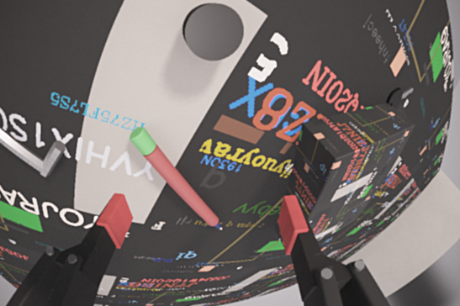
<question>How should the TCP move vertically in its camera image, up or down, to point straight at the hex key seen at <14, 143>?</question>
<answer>up</answer>
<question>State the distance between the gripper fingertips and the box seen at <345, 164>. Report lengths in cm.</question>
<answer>9.0 centimetres</answer>
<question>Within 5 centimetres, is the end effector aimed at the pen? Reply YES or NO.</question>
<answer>YES</answer>
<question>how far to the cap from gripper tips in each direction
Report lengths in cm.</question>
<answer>right: 0.8 centimetres, up: 8.8 centimetres, forward: 0.6 centimetres</answer>
